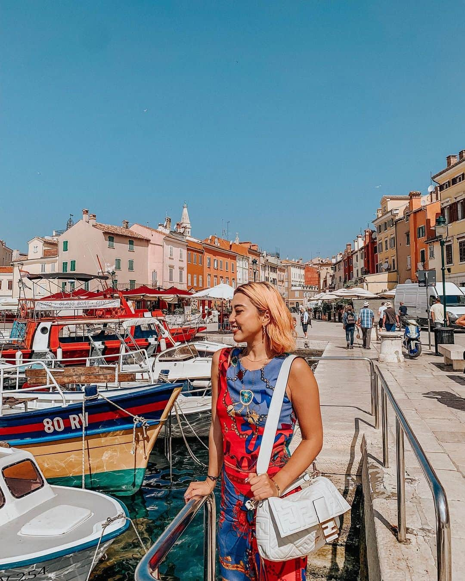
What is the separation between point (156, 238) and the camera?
5156 centimetres

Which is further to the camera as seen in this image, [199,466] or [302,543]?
[199,466]

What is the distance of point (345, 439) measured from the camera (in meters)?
5.68

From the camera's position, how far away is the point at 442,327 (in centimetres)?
1458

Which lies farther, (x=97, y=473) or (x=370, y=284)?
(x=370, y=284)

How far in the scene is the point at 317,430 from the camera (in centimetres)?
213

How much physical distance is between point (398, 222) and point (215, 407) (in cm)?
5260

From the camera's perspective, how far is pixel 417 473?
4398 mm

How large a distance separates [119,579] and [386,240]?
180ft

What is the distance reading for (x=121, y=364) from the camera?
34.5ft

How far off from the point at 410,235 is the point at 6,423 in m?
46.6

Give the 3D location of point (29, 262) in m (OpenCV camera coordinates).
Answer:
(-22.35, -3.13, 49.78)

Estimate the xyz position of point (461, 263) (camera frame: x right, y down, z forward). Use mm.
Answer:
(18208, -2120, 35906)

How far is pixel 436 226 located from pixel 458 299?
14.9 m

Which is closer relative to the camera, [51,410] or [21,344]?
[51,410]

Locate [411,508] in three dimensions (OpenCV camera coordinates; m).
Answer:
(1.40, 1.70, 3.53)

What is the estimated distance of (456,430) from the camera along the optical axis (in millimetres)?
5926

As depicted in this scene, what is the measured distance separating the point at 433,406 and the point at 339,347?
1223 cm

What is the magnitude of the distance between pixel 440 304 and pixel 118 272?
3541 centimetres

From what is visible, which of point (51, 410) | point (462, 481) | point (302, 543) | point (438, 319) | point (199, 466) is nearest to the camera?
point (302, 543)

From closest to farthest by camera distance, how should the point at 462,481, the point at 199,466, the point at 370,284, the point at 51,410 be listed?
the point at 462,481, the point at 51,410, the point at 199,466, the point at 370,284

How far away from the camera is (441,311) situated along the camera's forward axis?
16938 millimetres

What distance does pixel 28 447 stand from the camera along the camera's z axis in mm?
7430
